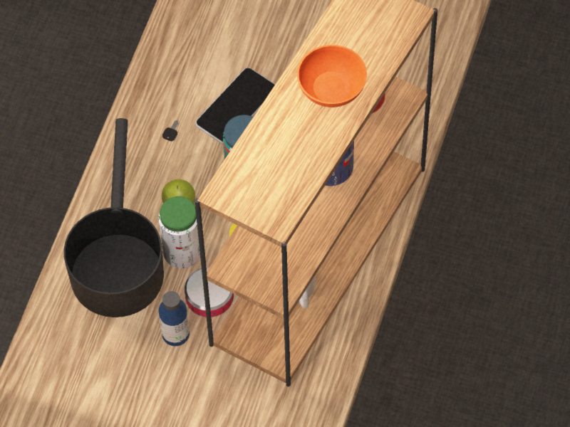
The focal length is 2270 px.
**Say how far the bottle at 174,319 is from the point at 255,119. (in feet)**
1.5ft.

**Calculate the distance from the jar at 179,232 to the point at 375,176. (in feet)**
1.2ft.

**How much distance separates the camera from the pot at 115,250? (in feet)**
13.2ft.

**What distance separates the can at 197,296 from the camera? (in feet)**
12.9ft.

